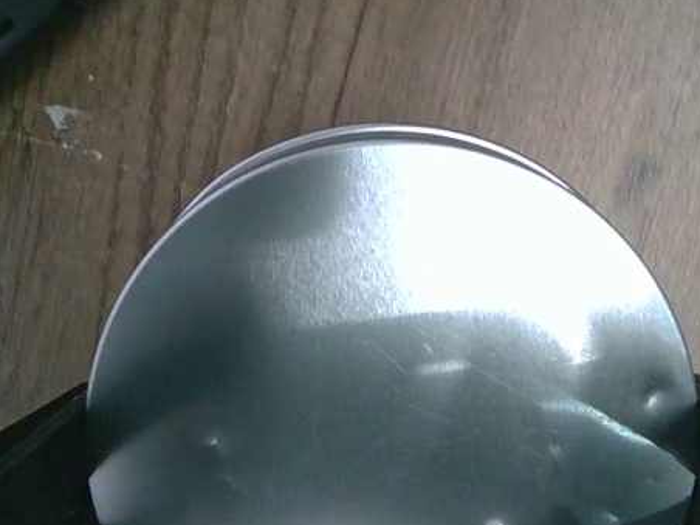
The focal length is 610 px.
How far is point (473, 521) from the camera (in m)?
0.079
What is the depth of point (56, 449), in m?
0.072
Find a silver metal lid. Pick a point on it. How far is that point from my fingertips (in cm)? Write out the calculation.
Where the fingertips would meet: pixel (394, 415), depth ≈ 9.5 cm
Silver metal lid: pixel (389, 350), depth ≈ 7.7 cm
Forward = object depth - fingertip depth = 7.7 - 9.5 = -1.8 cm
Right of the fingertips ≈ -0.1 cm
Down from the fingertips ≈ -1.5 cm
Total distance = sqrt(forward^2 + right^2 + down^2) = sqrt((-1.8)^2 + (-0.1)^2 + (-1.5)^2) = 2.3 cm
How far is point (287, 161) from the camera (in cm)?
7.6
